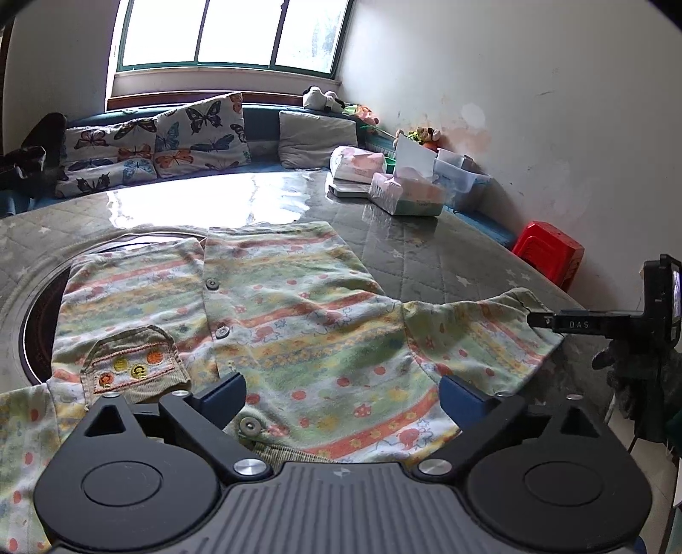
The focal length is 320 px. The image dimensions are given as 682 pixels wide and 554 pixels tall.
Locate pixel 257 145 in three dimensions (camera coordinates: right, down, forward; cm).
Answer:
(-56.3, -101.7, 185.5)

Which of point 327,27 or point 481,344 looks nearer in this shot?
point 481,344

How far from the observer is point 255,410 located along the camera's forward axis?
7.30 inches

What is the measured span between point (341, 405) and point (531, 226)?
146.5 cm

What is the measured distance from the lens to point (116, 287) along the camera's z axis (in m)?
0.257

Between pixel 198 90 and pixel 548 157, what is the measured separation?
100.47 inches

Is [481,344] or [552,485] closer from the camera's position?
[552,485]

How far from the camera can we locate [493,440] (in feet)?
0.232

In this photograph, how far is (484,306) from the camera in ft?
1.109

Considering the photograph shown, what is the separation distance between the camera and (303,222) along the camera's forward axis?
0.442 metres

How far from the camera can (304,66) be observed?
240.9 cm

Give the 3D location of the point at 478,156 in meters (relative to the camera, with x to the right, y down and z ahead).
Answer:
(0.863, -0.912, 1.740)

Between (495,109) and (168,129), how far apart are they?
194.5 cm

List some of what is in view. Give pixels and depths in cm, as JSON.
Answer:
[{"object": "little striped shirt", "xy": [273, 324], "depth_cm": 25.9}]

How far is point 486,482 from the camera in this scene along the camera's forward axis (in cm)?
5.2

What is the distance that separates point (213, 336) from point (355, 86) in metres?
2.989

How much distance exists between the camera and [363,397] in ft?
0.717

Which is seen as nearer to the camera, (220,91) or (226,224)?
(226,224)
